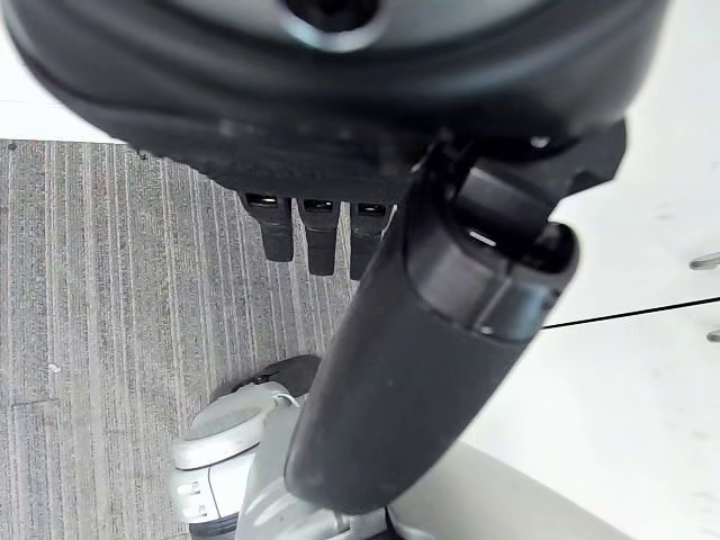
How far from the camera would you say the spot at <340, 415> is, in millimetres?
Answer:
70 millimetres
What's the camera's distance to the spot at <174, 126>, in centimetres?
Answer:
5.0 centimetres
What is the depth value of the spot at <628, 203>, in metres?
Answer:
0.338 metres
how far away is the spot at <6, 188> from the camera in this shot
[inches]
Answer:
20.6 inches
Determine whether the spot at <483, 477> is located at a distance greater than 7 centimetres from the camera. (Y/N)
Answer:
Y
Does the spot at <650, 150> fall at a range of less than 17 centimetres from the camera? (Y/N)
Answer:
N
